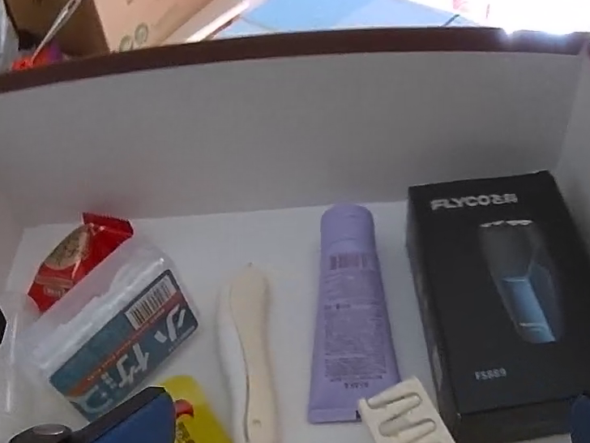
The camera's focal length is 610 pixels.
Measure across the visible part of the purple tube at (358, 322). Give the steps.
Real span ~ 10.9 cm
Endpoints: (352, 421), (366, 208)
Apparent span = sqrt((366 - 352)**2 + (421 - 208)**2) = 213 px
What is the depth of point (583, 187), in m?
0.293
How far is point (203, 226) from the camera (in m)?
0.344
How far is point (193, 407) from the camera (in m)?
0.259
